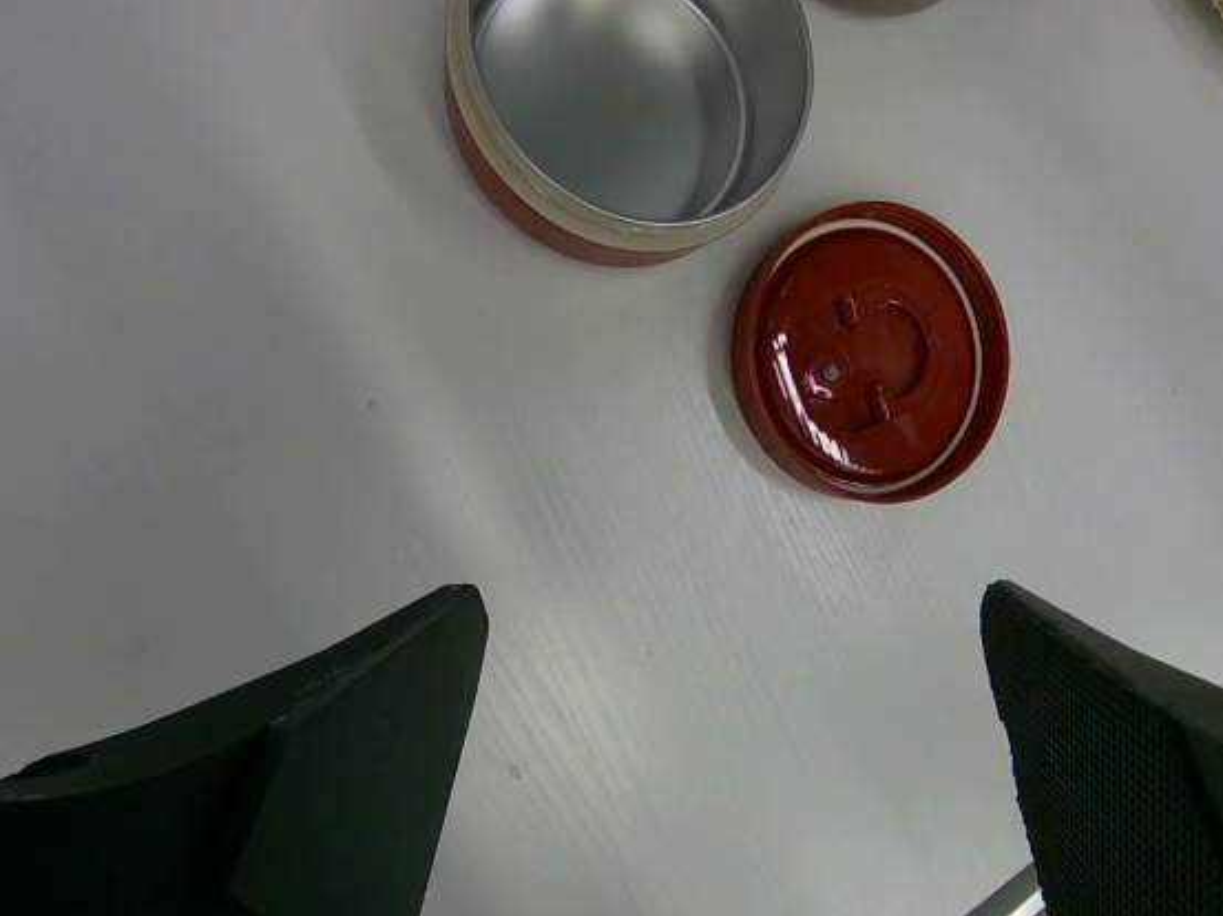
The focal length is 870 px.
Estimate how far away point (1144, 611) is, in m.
0.407
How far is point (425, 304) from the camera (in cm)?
28.8
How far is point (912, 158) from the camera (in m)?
0.355
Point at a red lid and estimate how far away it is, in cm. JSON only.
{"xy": [872, 332], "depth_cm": 34.5}
